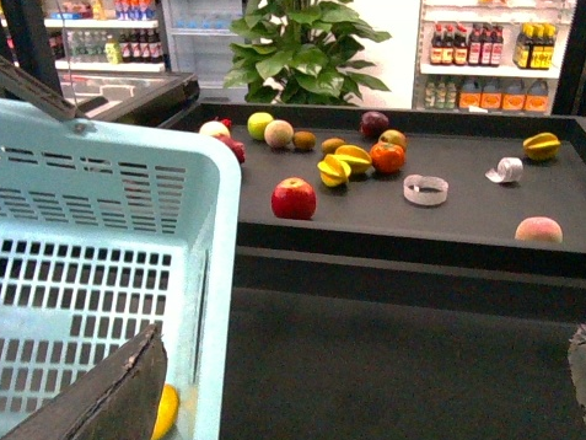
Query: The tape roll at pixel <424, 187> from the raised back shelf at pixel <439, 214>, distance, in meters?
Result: ~0.107 meters
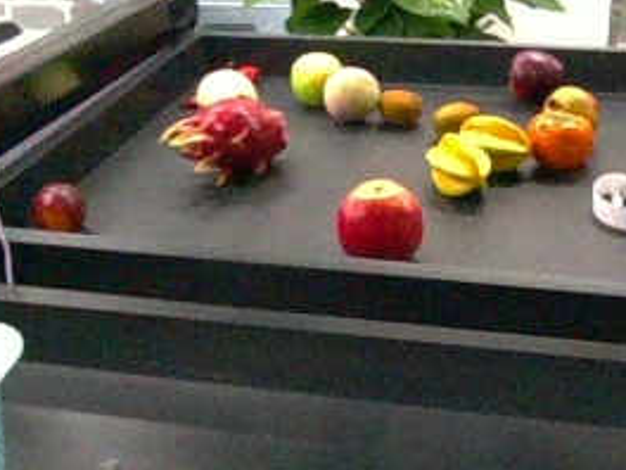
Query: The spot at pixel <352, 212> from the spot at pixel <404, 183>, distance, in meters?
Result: ~0.206 meters
